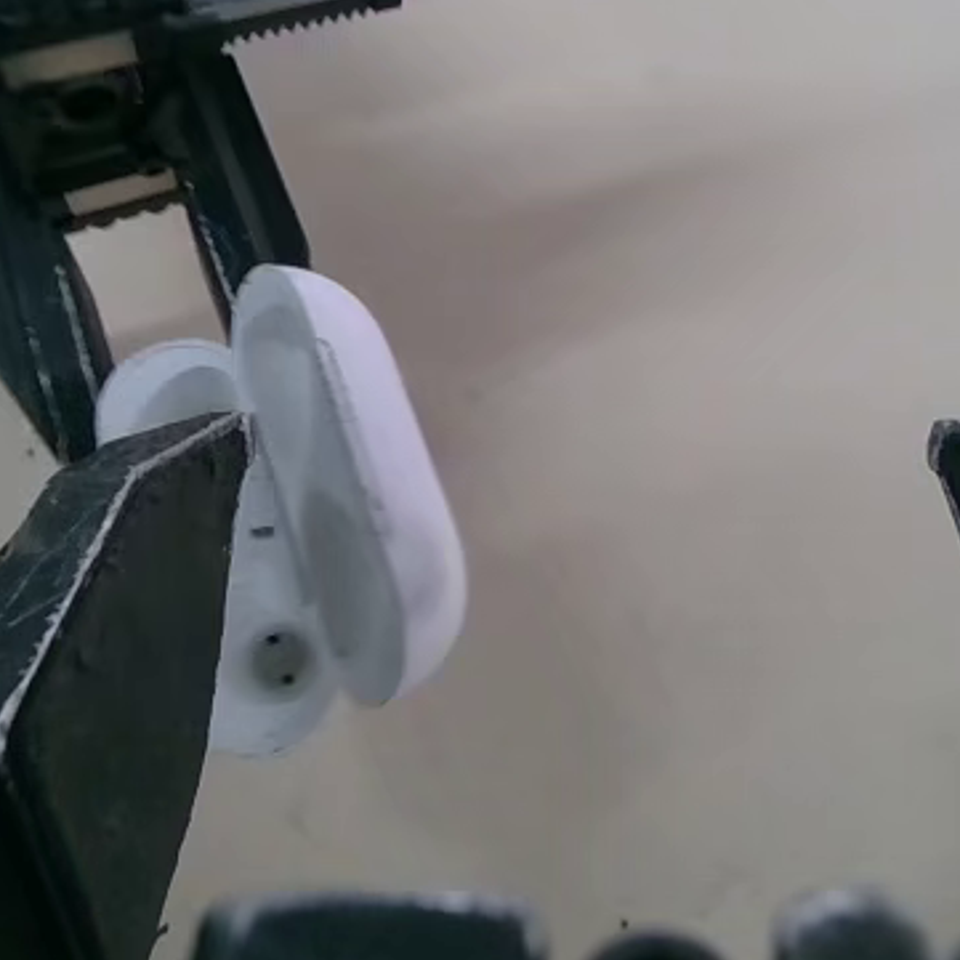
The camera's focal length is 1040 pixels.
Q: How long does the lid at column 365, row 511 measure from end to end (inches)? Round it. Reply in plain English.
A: That's around 2 in.
